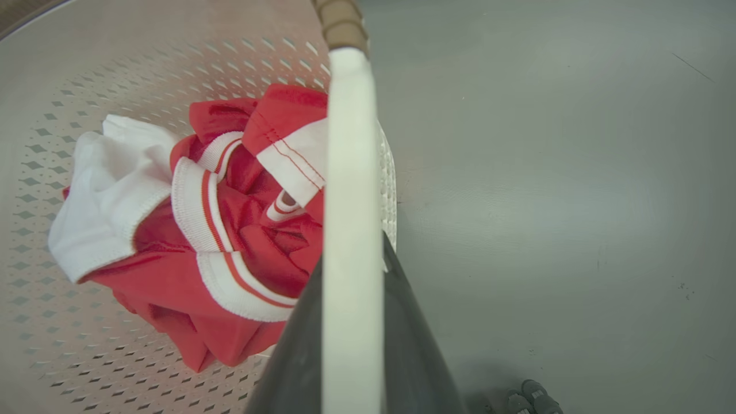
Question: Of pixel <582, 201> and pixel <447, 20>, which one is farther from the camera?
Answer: Pixel <447, 20>.

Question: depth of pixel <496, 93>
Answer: I'd say 13.7 in.

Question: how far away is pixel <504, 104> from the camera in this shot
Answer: Roughly 13.6 in from the viewpoint.

